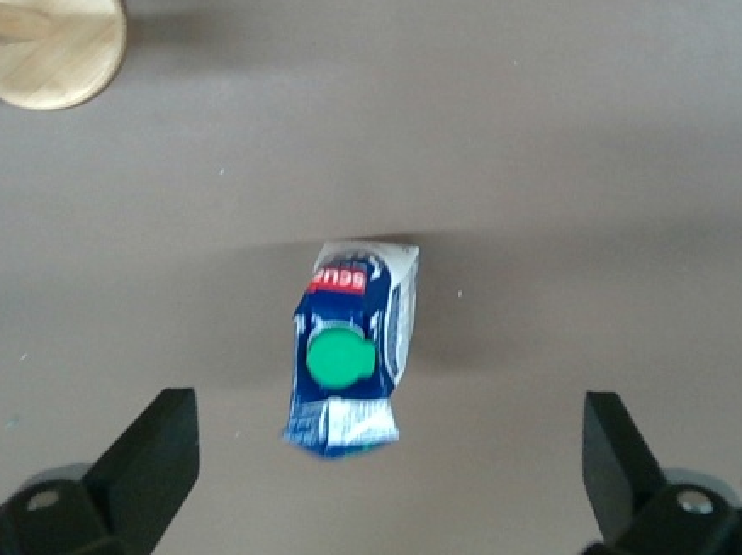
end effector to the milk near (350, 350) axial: 18.1 centimetres
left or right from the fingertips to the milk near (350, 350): left
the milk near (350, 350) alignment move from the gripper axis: left 3.3 centimetres, down 4.3 centimetres
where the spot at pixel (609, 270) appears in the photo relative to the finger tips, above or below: above
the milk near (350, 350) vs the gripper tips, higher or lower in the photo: higher
